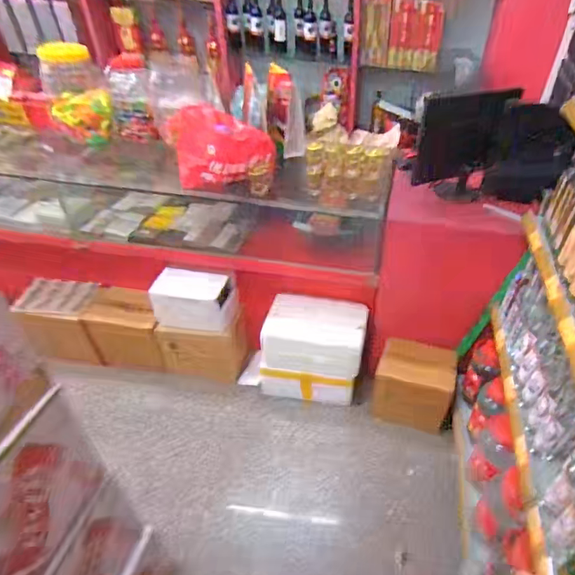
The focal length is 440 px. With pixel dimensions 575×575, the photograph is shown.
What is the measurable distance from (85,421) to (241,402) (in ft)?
2.023

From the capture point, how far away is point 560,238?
1.132m

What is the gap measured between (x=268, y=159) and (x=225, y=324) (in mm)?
754

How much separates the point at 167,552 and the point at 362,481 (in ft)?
2.445

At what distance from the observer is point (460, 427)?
4.954 feet

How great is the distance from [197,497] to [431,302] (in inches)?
46.56

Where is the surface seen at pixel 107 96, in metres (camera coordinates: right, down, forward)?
(-0.657, -0.705, 1.963)

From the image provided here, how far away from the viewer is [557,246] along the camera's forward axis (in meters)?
1.141

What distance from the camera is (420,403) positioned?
1.704 m

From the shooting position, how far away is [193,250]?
198.5cm

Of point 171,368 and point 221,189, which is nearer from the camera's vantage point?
point 221,189

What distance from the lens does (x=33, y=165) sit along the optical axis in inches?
102.27

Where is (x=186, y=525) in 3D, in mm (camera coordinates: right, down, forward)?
(-357, 865, 1544)

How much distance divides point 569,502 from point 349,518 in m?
0.959

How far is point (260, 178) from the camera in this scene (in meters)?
1.735

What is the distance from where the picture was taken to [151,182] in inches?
91.19

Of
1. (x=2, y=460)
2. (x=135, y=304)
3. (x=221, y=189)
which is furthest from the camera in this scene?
(x=135, y=304)

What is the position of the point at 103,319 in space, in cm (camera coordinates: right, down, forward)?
(-73.2, 15.5, 195.7)

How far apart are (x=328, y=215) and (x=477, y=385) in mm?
880

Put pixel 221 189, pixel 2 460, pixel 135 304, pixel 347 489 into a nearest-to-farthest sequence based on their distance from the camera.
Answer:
pixel 2 460 → pixel 347 489 → pixel 221 189 → pixel 135 304

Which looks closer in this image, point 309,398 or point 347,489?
point 347,489

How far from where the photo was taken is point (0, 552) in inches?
30.05

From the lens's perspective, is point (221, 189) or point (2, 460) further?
point (221, 189)
